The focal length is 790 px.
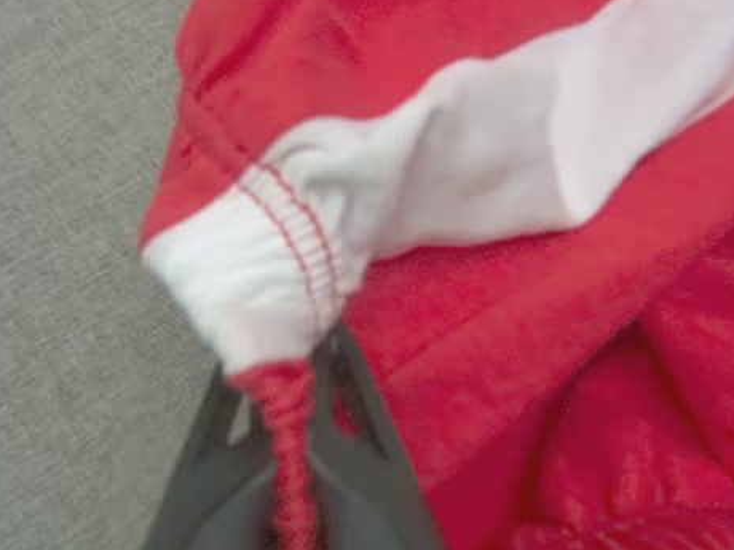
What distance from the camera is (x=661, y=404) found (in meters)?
0.130

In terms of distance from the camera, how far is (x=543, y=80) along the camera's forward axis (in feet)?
0.389

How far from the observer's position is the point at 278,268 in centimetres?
9.4

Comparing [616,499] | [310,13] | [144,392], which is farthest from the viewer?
[144,392]

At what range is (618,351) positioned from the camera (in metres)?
0.134

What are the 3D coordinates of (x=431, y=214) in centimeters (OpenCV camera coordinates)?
(0.9, -0.9, 11.3)

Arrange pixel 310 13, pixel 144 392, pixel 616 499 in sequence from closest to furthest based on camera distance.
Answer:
pixel 310 13, pixel 616 499, pixel 144 392

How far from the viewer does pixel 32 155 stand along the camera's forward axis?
181mm

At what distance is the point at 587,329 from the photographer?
118 millimetres

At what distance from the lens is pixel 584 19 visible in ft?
0.411

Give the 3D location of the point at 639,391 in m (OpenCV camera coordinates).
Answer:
(0.044, 0.019, 0.131)

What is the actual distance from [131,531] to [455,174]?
0.089m

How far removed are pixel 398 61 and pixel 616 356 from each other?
6.2 cm

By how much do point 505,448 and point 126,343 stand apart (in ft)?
0.257

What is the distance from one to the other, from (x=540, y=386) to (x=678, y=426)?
0.090 ft

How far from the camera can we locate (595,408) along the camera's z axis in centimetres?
13.1

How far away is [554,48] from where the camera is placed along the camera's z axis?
122 mm

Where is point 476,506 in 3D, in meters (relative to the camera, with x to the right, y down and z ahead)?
(0.018, 0.038, 0.129)

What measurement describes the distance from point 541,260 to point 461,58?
0.032 metres

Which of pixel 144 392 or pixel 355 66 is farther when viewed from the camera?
pixel 144 392

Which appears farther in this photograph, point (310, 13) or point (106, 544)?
point (106, 544)

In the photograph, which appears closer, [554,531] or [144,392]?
[554,531]

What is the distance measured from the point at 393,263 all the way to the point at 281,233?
0.030 meters
